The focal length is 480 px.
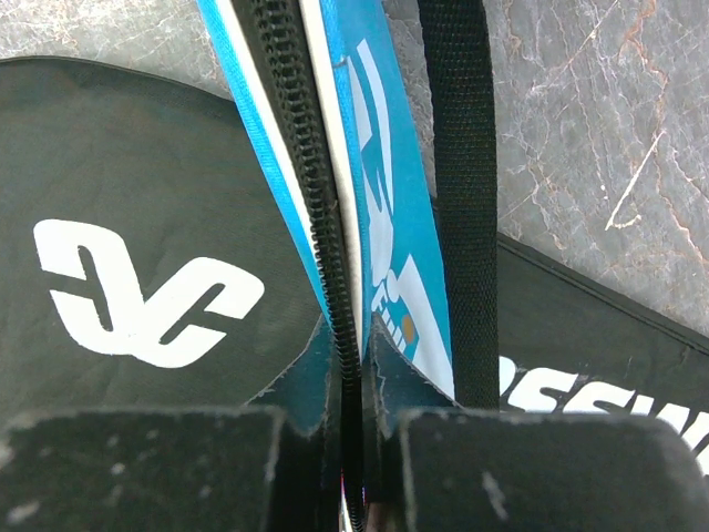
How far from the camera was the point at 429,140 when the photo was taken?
0.276 metres

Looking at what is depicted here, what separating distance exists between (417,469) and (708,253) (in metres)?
0.374

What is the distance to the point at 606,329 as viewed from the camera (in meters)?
0.304

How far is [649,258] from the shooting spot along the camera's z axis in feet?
1.039

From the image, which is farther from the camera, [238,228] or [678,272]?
[678,272]

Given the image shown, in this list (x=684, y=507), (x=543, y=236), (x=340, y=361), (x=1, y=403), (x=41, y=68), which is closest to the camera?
(x=684, y=507)

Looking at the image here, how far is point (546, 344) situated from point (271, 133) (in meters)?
0.266

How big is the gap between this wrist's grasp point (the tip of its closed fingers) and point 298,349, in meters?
0.127

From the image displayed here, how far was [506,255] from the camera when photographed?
28.5 cm

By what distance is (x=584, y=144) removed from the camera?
0.289 meters

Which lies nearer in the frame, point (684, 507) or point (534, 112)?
point (684, 507)

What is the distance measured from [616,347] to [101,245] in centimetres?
31.0

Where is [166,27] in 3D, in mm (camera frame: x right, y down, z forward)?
(-95, -122, 244)

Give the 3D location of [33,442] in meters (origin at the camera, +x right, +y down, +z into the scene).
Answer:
(-0.022, 0.012, 0.033)

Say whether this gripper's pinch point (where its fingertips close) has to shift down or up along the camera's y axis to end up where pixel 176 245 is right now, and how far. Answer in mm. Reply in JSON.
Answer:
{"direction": "up", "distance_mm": 28}

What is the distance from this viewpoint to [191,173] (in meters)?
0.241

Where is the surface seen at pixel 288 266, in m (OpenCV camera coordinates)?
(-0.035, 0.000, 0.259)

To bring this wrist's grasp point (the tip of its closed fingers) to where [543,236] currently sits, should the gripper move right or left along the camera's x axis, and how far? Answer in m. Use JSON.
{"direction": "right", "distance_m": 0.120}

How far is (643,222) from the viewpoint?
1.012 feet

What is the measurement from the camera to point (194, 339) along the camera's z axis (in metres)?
0.259

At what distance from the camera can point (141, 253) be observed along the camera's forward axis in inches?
9.64

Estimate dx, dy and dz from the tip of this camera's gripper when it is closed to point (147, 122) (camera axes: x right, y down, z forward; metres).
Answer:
(-0.101, -0.087, 0.084)

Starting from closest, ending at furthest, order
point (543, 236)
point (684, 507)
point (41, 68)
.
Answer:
point (684, 507), point (41, 68), point (543, 236)

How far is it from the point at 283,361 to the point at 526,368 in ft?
0.497

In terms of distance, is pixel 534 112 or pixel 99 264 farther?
pixel 534 112

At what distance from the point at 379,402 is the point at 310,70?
0.055 metres

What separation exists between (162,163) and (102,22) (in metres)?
0.077
